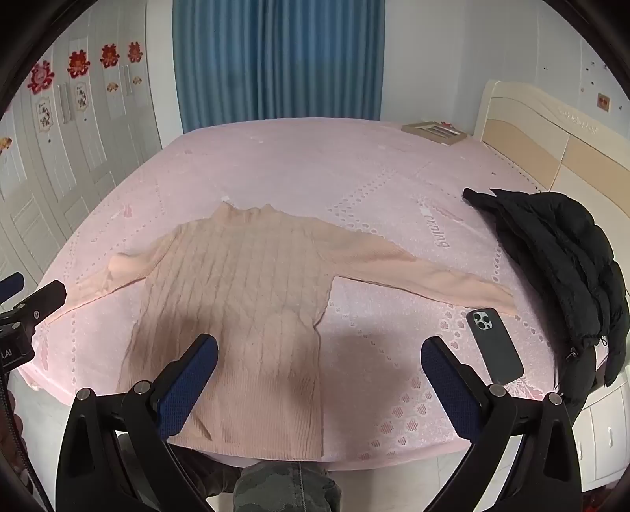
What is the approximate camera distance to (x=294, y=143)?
91.7cm

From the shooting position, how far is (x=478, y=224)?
0.537 m

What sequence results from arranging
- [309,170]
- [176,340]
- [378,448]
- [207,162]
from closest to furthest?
[378,448], [176,340], [309,170], [207,162]

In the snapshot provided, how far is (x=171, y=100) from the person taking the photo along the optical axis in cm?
150.7

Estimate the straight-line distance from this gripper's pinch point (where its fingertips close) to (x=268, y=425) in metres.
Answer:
0.188

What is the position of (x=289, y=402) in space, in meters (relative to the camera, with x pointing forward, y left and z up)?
(0.257, 0.036, -0.159)

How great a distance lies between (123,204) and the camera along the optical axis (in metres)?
0.624

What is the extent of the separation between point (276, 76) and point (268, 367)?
80.20 inches

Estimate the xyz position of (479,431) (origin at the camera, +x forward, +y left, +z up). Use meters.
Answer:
(0.050, -0.049, -0.050)

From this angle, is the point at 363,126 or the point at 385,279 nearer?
the point at 385,279

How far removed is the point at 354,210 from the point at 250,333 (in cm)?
36.9

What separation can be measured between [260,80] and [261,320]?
1992mm

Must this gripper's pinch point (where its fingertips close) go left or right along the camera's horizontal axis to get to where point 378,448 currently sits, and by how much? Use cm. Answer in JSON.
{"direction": "right", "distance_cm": 6.6}

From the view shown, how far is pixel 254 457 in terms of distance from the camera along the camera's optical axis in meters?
0.205

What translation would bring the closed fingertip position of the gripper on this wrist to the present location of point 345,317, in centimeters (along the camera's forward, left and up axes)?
(21.9, -3.6, -3.5)

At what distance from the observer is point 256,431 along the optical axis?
227 mm

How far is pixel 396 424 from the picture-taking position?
0.775ft

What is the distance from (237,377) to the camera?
0.275m

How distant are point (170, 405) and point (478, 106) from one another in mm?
2172

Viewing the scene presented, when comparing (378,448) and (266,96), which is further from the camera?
(266,96)

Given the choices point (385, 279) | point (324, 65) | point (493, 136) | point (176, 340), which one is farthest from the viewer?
point (324, 65)

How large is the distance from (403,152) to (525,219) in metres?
0.629

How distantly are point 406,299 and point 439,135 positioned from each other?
125.9 centimetres

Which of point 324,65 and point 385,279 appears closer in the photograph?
point 385,279

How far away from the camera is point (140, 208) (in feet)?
1.942

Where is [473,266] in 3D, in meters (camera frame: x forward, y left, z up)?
(0.430, -0.317, 0.005)

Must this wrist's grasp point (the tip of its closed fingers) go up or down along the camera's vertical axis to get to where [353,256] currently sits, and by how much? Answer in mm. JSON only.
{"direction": "up", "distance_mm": 58}
